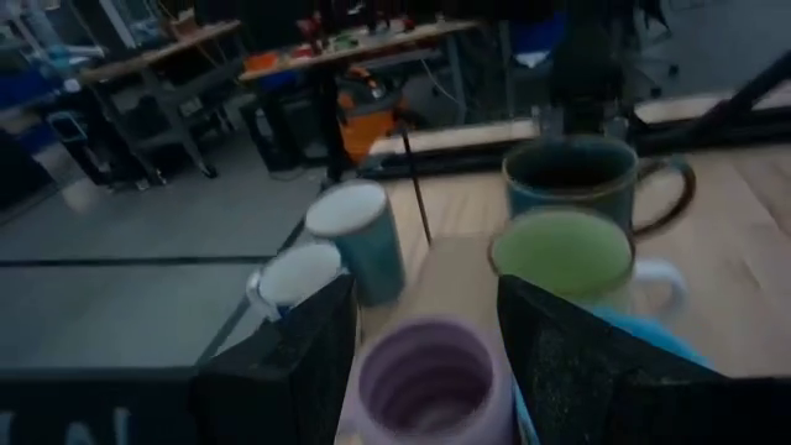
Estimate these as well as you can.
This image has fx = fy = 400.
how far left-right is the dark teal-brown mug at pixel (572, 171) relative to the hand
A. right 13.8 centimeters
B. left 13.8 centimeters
A
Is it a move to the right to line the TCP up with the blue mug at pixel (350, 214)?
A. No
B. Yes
A
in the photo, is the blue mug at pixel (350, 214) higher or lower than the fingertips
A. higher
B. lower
A
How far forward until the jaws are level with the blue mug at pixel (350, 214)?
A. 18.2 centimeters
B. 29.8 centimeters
B
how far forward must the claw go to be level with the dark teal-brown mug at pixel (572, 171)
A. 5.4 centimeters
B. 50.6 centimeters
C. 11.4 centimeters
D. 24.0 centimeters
D
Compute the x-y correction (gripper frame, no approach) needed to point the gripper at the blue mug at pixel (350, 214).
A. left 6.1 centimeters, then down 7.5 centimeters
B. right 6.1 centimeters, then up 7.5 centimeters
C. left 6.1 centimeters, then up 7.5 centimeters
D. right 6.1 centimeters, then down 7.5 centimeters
A
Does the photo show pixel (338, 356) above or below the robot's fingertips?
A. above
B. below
B
